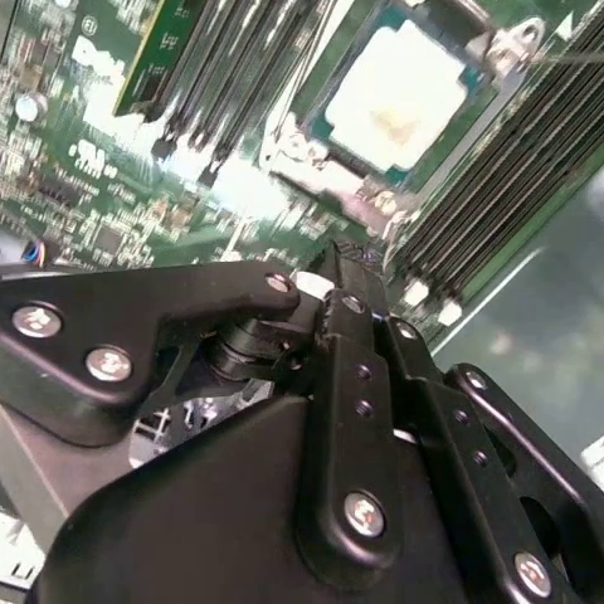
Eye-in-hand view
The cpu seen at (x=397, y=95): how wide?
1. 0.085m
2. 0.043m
2
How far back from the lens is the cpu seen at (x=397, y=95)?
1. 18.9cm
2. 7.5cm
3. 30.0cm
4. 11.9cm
1
